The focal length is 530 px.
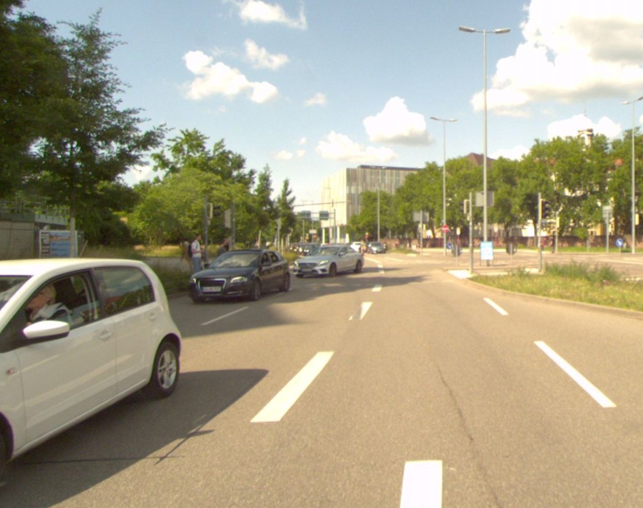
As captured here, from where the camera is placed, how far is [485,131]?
2562cm

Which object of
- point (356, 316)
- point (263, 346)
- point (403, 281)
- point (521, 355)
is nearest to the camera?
point (521, 355)

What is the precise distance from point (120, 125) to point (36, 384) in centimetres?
1153

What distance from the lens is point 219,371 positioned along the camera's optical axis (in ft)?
25.5

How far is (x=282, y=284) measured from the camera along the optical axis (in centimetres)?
1762

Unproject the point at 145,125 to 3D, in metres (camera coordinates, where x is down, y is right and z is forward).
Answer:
(-3.36, -4.26, 15.43)

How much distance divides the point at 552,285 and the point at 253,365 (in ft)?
33.7

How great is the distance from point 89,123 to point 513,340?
1096 cm

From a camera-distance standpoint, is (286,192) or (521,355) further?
(286,192)

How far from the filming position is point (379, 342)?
890 cm

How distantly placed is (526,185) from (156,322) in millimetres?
67801

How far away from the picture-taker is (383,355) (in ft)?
25.7

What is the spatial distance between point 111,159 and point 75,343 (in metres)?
10.9

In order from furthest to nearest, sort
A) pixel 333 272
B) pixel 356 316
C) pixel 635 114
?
pixel 635 114 > pixel 333 272 > pixel 356 316

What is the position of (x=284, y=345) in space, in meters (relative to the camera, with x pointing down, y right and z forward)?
(1.52, -0.49, 9.27)

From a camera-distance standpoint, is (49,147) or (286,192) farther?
(286,192)

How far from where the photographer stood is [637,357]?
6251 mm

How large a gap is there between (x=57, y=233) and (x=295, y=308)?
63.3 ft

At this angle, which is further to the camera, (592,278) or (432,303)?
(592,278)

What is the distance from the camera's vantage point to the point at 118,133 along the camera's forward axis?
14054mm

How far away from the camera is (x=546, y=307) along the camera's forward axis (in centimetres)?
1138

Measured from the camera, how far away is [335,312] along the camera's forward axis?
42.9 feet

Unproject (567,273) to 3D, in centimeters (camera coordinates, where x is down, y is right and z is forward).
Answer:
(65, 798, 1581)
